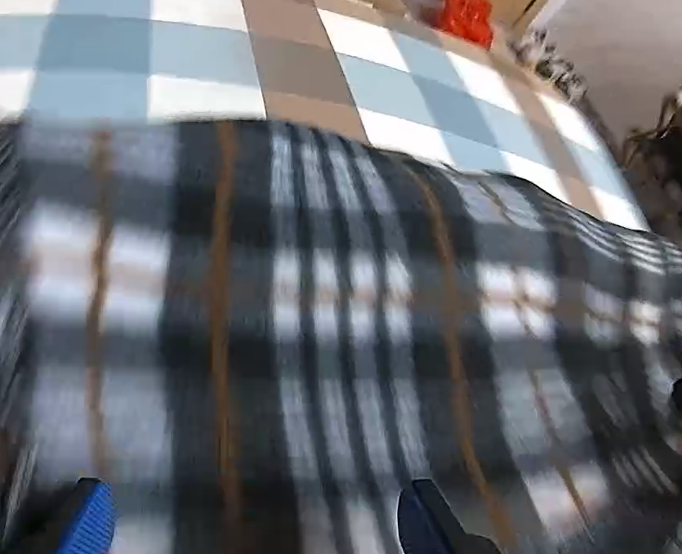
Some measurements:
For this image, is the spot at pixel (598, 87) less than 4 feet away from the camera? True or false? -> false
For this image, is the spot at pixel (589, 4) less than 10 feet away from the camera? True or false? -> true
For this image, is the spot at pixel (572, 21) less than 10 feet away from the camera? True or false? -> true
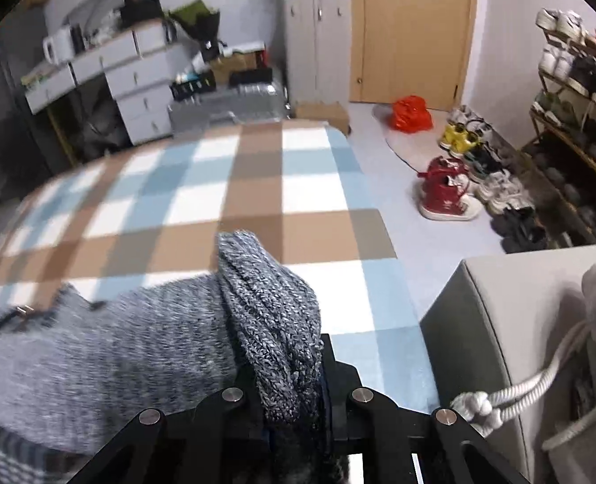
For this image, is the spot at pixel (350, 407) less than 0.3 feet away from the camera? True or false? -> true
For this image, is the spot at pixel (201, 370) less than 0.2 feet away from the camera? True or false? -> false
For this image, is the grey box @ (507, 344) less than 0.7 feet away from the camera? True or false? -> true
